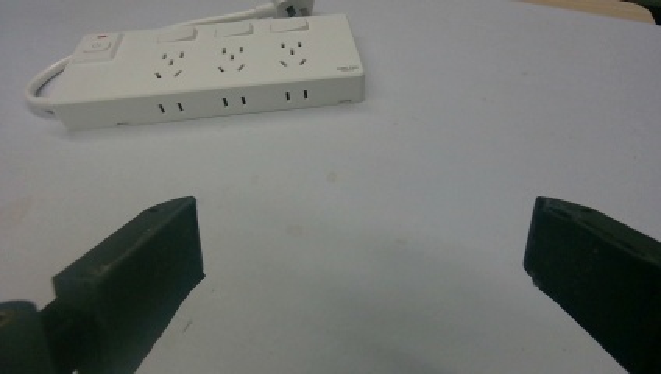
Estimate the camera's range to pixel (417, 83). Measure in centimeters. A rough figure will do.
roughly 27 cm

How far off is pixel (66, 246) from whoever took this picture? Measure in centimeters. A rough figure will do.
roughly 18 cm

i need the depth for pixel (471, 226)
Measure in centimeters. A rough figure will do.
roughly 19 cm

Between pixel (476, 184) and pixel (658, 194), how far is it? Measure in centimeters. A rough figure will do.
roughly 11 cm

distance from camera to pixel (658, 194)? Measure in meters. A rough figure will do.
roughly 0.20 m

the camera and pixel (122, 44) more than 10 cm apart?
yep

